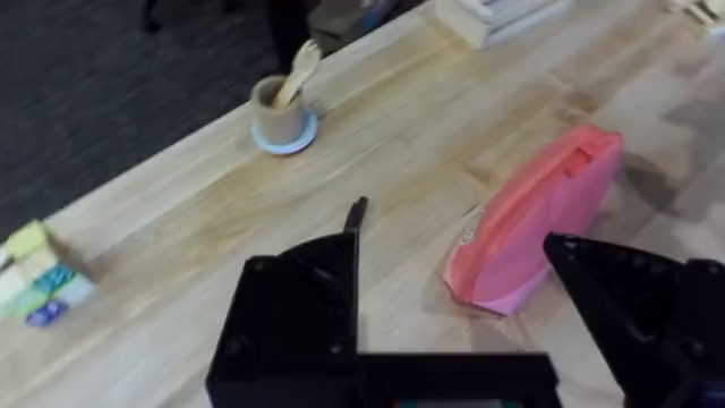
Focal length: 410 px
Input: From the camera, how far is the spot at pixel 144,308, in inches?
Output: Its depth is about 16.9 in.
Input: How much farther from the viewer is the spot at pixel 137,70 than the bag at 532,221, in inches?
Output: The spot at pixel 137,70 is 60.0 in farther back.
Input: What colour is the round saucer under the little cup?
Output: The saucer is light blue.
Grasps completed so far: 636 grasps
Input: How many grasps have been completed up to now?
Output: So far, 636 grasps have been completed.
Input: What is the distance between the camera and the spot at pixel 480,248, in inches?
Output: About 13.9 in.
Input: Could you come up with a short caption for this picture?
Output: Robot gripper reaching over a wooden tabletop
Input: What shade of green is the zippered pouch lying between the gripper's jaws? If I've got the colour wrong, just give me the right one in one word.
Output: Pink
